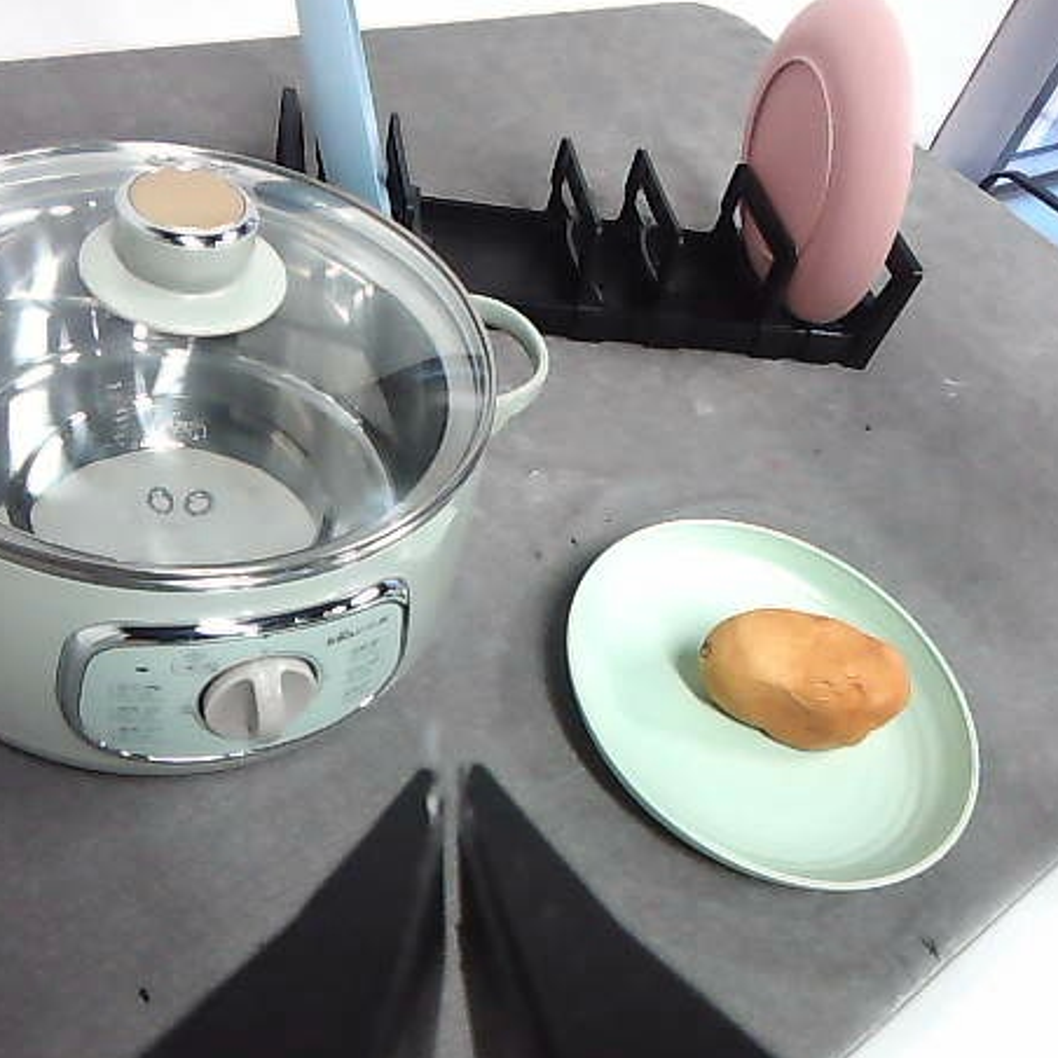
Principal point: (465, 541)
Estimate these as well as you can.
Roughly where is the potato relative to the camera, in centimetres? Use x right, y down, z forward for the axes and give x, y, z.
(14.7, 5.9, 47.9)

